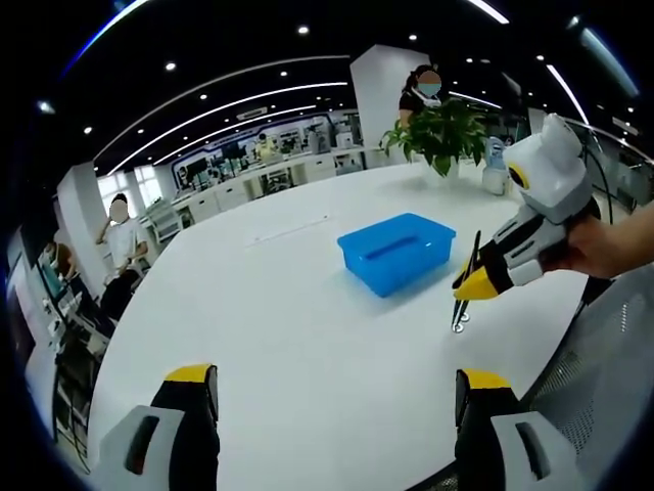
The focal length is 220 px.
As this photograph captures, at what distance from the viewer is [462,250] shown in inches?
14.09

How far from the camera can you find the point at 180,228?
6.870 ft

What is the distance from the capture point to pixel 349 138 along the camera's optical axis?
300.9cm

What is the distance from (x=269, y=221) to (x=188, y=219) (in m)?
2.37

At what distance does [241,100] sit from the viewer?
10.018 ft

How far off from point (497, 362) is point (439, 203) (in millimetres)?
500

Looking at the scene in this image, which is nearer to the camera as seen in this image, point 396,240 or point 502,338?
point 502,338

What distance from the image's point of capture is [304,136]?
4558 millimetres

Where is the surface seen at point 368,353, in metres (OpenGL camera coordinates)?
(0.034, -0.101, -0.230)

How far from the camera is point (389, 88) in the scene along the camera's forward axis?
2.13 metres

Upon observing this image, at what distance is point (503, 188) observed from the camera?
1.796ft

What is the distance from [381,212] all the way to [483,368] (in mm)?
463

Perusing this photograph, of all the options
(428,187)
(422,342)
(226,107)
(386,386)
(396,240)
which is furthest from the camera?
(226,107)

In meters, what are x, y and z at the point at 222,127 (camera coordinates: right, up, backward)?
(-2.763, 3.258, -3.802)

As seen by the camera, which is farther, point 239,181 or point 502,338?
point 239,181

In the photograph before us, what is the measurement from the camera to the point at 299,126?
4.42m

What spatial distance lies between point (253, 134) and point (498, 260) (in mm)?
5545
